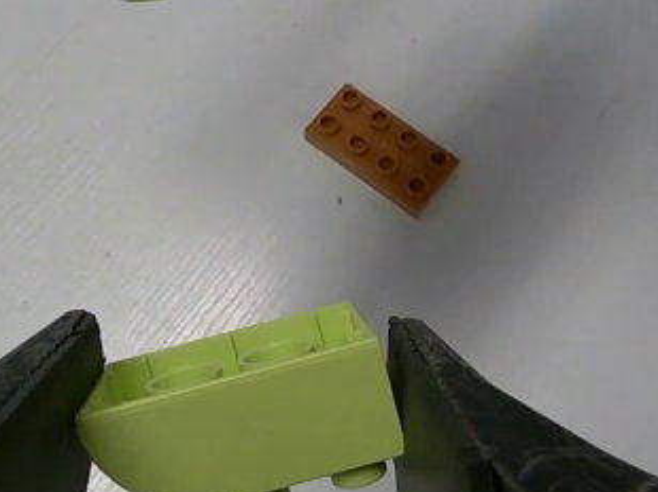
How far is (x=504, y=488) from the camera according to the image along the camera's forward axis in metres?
0.077

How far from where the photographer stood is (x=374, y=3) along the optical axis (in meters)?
0.409

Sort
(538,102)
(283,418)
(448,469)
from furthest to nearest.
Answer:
(538,102)
(283,418)
(448,469)

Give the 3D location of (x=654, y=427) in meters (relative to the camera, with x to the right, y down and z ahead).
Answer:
(0.132, 0.074, 0.345)

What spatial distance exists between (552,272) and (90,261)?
0.658 feet

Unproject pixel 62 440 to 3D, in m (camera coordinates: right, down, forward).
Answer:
(-0.038, 0.028, 0.118)

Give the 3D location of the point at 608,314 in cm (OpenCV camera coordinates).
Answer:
(11.8, 2.9, 36.0)

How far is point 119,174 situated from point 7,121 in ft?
0.200

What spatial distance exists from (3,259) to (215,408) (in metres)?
0.267

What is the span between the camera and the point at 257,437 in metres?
0.123

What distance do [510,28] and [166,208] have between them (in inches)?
7.34

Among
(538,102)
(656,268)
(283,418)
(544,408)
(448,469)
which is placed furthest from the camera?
(538,102)

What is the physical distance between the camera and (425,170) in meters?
0.369

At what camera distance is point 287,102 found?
0.388 m

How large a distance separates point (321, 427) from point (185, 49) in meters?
0.305

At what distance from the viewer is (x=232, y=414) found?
12.2 cm

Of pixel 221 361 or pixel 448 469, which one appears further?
pixel 221 361

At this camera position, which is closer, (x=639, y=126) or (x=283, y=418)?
(x=283, y=418)

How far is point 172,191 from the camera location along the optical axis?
371 millimetres

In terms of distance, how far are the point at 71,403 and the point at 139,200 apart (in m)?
0.255

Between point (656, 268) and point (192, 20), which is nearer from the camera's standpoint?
point (656, 268)

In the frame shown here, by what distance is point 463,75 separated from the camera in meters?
0.397

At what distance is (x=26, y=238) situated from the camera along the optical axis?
36.0 centimetres
